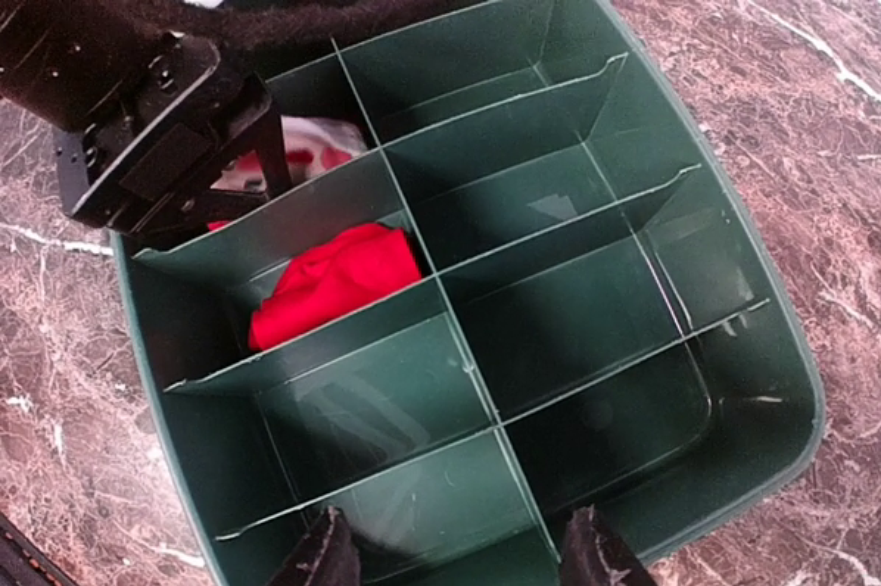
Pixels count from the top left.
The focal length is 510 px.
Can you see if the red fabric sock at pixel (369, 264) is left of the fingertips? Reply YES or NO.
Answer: YES
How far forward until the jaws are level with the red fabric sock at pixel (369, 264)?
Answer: about 14.8 centimeters
